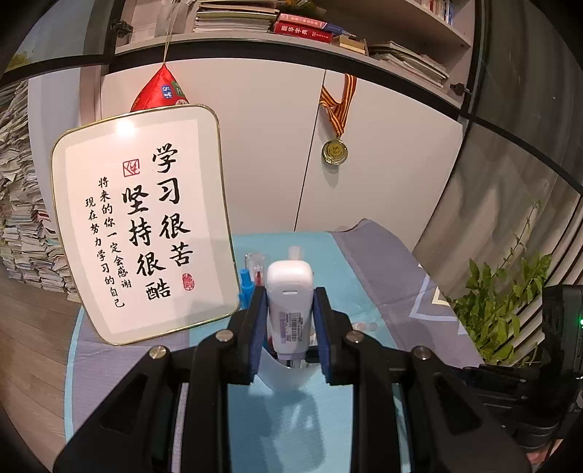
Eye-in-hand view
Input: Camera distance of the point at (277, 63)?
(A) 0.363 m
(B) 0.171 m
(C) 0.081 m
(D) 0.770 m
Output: A
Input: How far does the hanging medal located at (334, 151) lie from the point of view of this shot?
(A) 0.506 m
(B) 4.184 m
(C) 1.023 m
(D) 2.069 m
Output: A
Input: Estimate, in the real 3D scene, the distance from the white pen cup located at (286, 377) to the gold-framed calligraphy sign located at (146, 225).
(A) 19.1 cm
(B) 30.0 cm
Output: A
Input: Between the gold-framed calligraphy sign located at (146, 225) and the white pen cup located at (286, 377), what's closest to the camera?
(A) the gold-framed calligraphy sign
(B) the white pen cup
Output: B
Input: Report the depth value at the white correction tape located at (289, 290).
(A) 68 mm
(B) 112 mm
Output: B
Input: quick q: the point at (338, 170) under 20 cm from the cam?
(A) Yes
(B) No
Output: B
